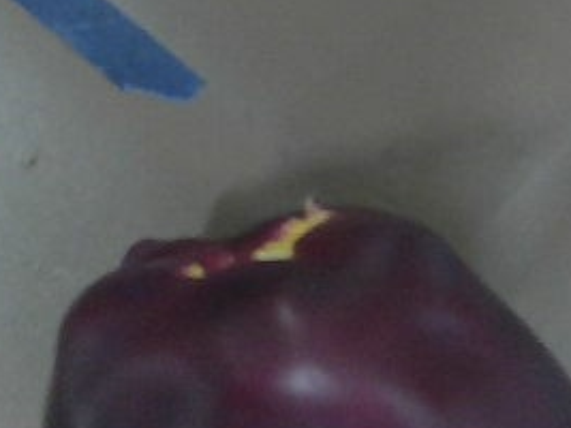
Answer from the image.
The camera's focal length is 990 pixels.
Q1. What's the distance to the point at 527,185 from the camera position?
A1. Around 6.5 inches.

Q2. distance camera the point at 163,375
A2. Around 5.8 inches.

Q3. Next, the distance between the point at 129,208 and the point at 490,315.
A3. Around 2.4 inches.

Q4. Is the camera more than 3 inches away from the point at 334,200?
A4. Yes.

Q5. How far does the point at 129,108 lie from the point of view of this shot?
A5. Around 6.4 inches.

Q6. What's the camera's distance to the point at 129,208?
A6. Around 6.6 inches.

Q7. does the point at 420,5 exceed 10 inches in distance from the camera
A7. No.

